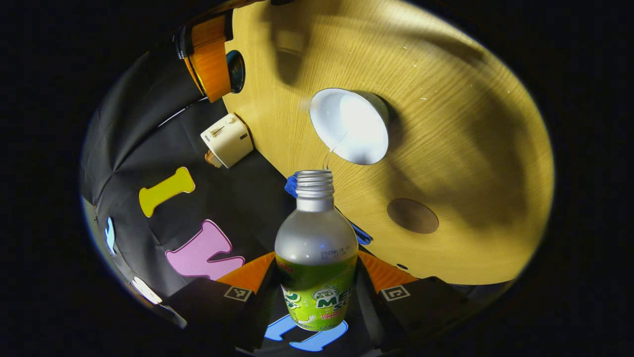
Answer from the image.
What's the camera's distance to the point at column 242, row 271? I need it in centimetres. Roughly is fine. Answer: The point at column 242, row 271 sits about 9 cm away.
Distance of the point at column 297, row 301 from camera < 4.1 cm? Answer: No.
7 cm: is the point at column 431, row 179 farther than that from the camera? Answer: Yes.
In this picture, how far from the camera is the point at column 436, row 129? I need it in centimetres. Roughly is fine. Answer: The camera is 11 cm from the point at column 436, row 129.
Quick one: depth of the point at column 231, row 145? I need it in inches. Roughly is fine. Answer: Roughly 18 in from the viewpoint.
